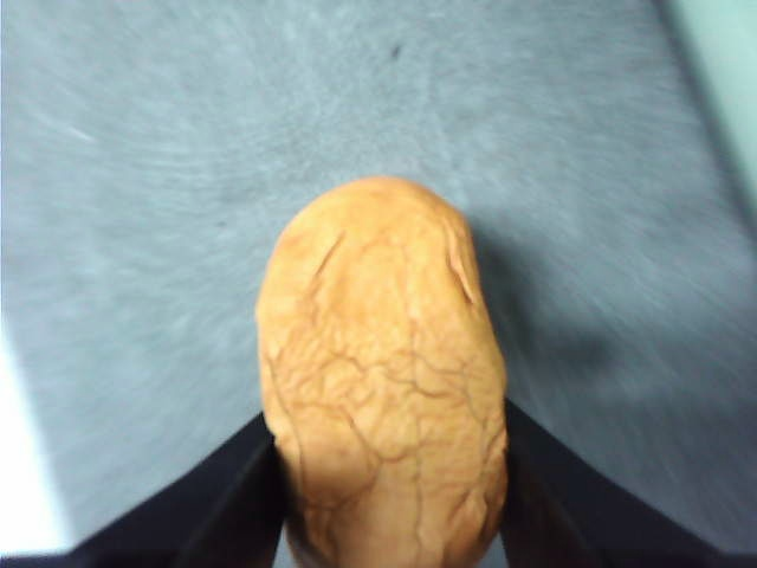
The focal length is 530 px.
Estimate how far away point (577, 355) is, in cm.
15.6
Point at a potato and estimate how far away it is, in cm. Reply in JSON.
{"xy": [382, 366], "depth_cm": 9.3}
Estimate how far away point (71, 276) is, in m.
0.168
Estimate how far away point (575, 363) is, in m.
0.156
